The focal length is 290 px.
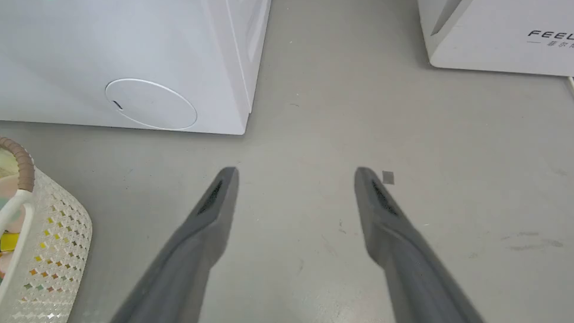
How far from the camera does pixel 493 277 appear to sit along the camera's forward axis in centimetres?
36.4

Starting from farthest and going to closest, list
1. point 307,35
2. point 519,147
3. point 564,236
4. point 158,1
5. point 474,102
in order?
point 307,35 → point 474,102 → point 519,147 → point 564,236 → point 158,1

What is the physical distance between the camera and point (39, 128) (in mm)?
477

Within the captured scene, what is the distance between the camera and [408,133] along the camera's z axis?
46.6 cm

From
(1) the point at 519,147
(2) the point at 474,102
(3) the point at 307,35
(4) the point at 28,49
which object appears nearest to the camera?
(4) the point at 28,49

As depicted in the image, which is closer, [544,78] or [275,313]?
[275,313]

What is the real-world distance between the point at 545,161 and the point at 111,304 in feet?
2.117

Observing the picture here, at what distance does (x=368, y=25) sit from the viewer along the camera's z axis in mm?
581

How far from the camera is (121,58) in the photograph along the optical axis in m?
0.307

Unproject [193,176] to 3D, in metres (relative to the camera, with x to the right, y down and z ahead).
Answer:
(-0.138, 0.022, 0.436)

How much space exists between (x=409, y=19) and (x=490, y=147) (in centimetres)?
31.0

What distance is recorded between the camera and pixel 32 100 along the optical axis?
0.397 m

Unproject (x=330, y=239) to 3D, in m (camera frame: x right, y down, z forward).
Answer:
(0.059, 0.104, 0.393)

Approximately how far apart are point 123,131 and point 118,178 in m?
0.082

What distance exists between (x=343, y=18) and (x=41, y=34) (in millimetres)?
505

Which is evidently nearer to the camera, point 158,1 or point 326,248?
point 158,1

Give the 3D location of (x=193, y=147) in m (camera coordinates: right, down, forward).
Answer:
(-0.146, -0.023, 0.459)

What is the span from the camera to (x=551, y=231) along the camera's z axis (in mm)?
388

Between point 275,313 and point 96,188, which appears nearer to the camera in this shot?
point 275,313

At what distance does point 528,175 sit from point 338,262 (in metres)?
0.321

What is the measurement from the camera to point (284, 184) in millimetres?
431

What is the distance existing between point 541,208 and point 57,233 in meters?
0.617

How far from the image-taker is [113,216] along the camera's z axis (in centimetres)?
41.2
